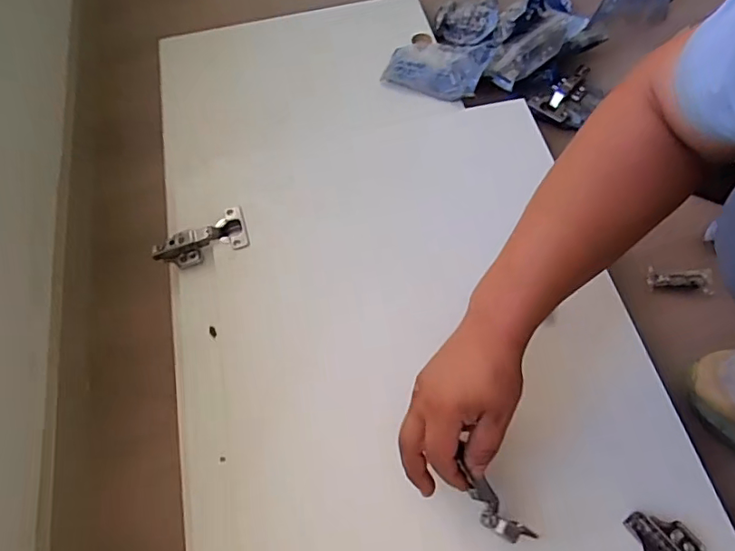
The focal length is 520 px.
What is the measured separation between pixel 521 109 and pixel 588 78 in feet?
0.550

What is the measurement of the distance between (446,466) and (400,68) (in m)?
0.587

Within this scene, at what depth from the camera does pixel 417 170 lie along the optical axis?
751 millimetres

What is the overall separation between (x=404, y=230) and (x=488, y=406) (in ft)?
1.293

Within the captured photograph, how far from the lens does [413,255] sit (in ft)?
2.542

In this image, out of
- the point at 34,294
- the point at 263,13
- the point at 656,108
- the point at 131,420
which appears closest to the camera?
the point at 656,108

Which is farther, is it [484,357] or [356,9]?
[356,9]

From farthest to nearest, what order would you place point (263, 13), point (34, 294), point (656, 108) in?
point (263, 13), point (34, 294), point (656, 108)

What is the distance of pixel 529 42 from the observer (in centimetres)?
78.0

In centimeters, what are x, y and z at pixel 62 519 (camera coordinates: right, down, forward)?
(-32.3, 25.9, 55.3)

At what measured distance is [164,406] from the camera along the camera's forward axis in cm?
63.9

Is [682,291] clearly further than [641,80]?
Yes

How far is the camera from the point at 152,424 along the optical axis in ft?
2.050

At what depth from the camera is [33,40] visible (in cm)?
153.4

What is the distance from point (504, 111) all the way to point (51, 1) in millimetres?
1351

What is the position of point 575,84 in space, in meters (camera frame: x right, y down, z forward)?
(0.314, -0.288, 0.786)

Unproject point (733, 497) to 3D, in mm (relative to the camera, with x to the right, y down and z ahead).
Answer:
(425, 257, 605)

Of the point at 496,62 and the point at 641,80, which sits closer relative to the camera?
the point at 641,80

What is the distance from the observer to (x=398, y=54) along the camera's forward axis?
794mm

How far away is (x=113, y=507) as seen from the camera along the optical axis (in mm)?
579

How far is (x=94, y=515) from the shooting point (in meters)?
0.568

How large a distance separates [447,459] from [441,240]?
408mm

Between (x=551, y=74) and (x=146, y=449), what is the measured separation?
768mm
